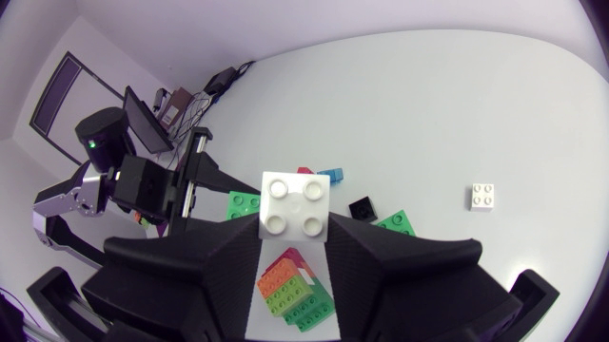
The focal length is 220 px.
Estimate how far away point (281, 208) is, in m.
0.095
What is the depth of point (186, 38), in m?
1.021
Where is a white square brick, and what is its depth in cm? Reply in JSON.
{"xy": [295, 194], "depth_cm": 9.7}
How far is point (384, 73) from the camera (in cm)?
41.4
